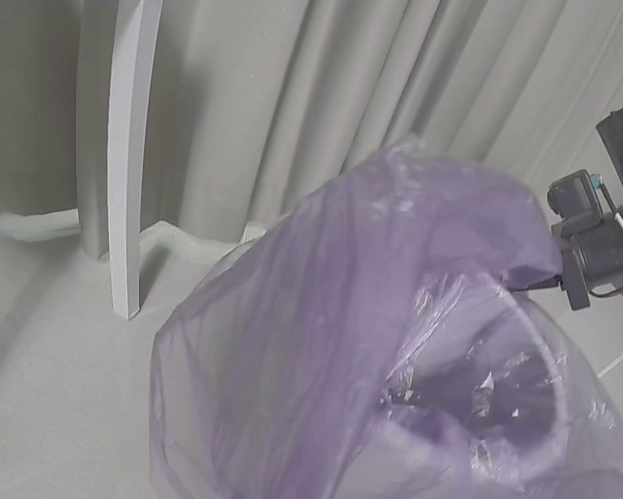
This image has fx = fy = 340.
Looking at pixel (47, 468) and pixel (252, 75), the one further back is pixel (252, 75).
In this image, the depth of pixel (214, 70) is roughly 42.9cm.
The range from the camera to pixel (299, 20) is 40.1cm.
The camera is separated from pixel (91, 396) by 28.7cm.
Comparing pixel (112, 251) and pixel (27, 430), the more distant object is pixel (112, 251).
